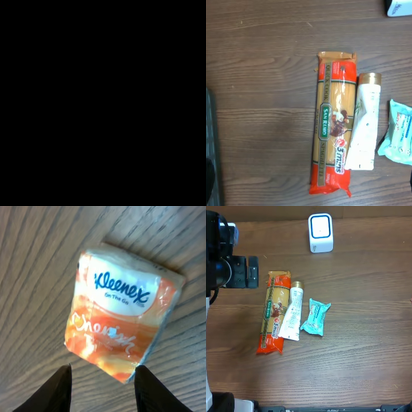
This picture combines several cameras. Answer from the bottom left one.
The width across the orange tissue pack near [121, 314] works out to 52 millimeters.
